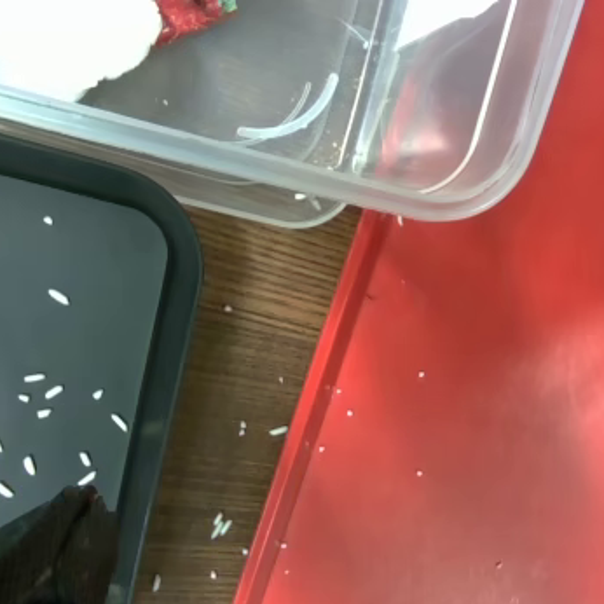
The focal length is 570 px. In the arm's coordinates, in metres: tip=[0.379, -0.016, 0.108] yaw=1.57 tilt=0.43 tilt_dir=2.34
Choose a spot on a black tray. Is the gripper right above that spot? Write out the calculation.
Black tray: pixel (112, 253)
Spot straight below the gripper: (281, 359)
Offset right in the image ≈ -0.053 m
Offset up in the image ≈ 0.039 m
Image right, in the arm's axes = (cos(yaw), sin(yaw)) = (cos(1.57), sin(1.57)) = (0.001, 1.000)
Image up, in the arm's axes = (-sin(yaw), cos(yaw)) = (-1.000, 0.001)
Move = offset right × image right + offset up × image up = -0.053 × (0.001, 1.000) + 0.039 × (-1.000, 0.001) = (-0.039, -0.053) m
Target = tip + move = (0.379, -0.016) + (-0.039, -0.053) = (0.340, -0.069) m
Length of the move = √((-0.039)² + (-0.053)²) = 0.066 m
Lined up (within 0.02 m)? 0.066 ≥ 0.02, so no
